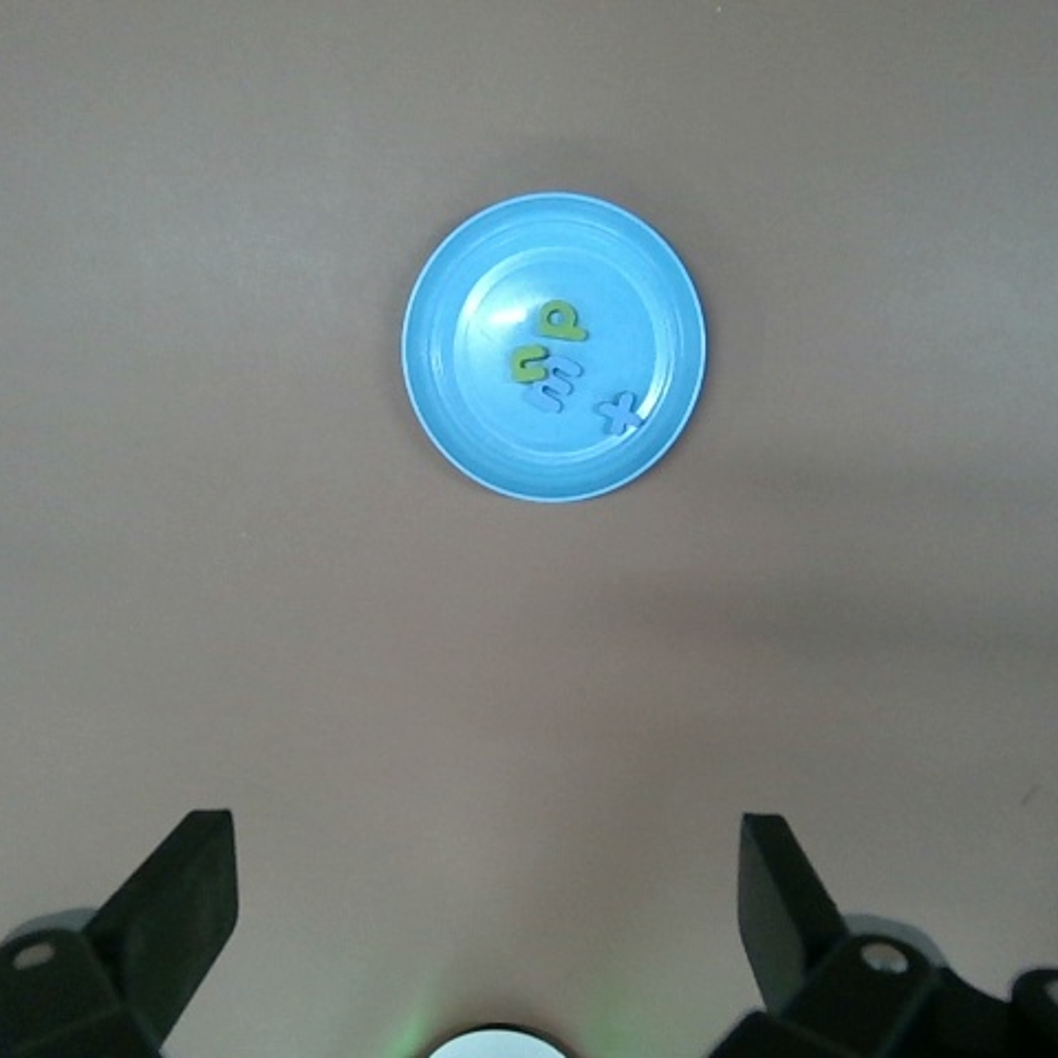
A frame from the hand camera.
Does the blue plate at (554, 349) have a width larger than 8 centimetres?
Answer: yes
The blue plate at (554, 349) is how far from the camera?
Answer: 579 millimetres
